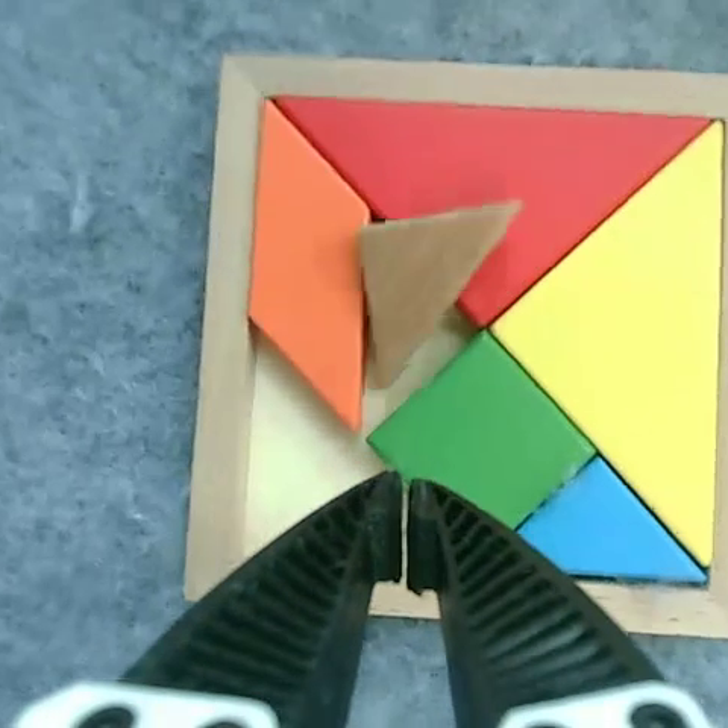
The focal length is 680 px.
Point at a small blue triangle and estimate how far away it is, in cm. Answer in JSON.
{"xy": [602, 533], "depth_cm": 14.6}
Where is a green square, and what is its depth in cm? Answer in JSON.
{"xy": [481, 431], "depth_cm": 14.7}
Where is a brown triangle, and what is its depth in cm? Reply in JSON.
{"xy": [420, 272], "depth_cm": 14.3}
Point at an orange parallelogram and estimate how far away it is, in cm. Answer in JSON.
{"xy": [305, 258], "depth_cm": 15.0}
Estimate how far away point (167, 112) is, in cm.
16.0
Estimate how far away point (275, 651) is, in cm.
8.3
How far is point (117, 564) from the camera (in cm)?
15.4
